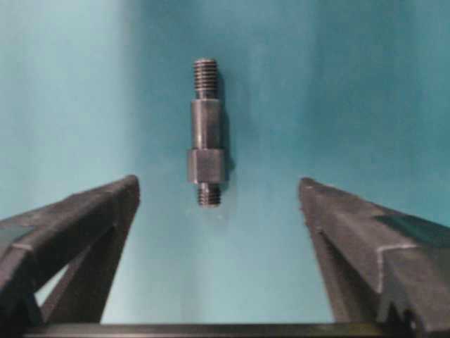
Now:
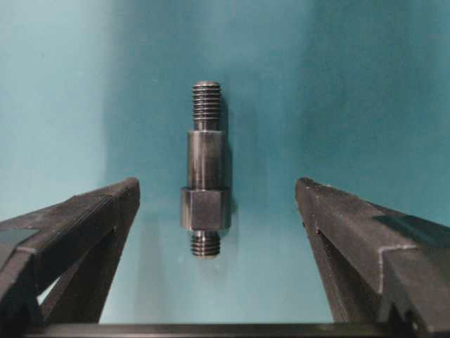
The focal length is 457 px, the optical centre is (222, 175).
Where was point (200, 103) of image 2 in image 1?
[199, 76]
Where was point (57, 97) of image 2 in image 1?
[80, 76]
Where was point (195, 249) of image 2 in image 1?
[200, 199]
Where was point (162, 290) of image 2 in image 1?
[173, 237]
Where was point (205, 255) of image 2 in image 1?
[209, 204]
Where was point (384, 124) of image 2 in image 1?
[357, 91]
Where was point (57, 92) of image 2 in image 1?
[80, 71]
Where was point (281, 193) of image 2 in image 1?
[271, 152]
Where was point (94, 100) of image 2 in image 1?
[111, 77]
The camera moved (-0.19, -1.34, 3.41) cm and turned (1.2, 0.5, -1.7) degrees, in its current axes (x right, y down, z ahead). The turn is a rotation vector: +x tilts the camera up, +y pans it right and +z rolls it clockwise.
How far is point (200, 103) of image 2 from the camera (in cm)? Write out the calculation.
Same point in image 1: (199, 76)
Lens distortion: small
Corrected for the turn = (199, 76) rotated by (-1.2, -0.5, 1.7) degrees = (198, 85)
Shift in y = 85 - 103 = -18 px
Pixels from centre = 85 - 175 = -90 px
Depth = (focal length · move down - pixels from centre · move ahead) / shift = (457 · (-1.34) - (-90) · 3.41) / (-18) = (-612.38 - (-306.9)) / (-18) = -305.48 / (-18) = 17.0 cm
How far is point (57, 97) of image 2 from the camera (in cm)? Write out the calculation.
Same point in image 1: (80, 76)
Lens distortion: small
Corrected for the turn = (80, 76) rotated by (-1.2, -0.5, 1.7) degrees = (79, 82)
Shift in x = 79 - 57 = 22 px
Pixels from centre = 79 - 222 = -143 px
Depth = (focal length · move right - pixels from centre · move ahead) / shift = (457 · (-0.19) - (-143) · 3.41) / 22 = (-86.83 - (-487.63)) / 22 = 400.8 / 22 = 18.2 cm
